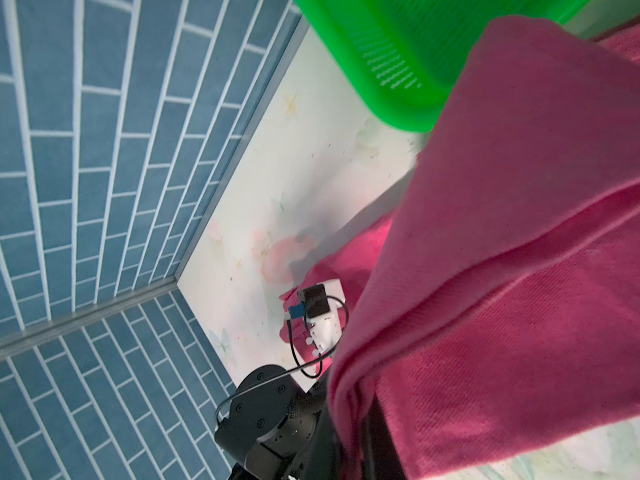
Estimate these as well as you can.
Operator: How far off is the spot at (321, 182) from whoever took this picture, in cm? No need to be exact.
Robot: 42 cm
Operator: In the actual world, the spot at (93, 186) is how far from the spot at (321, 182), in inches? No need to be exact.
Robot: 14 in
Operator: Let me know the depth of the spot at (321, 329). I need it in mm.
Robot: 279 mm
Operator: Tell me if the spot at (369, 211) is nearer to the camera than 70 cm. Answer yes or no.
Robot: yes
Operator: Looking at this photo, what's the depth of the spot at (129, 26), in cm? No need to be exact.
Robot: 31 cm
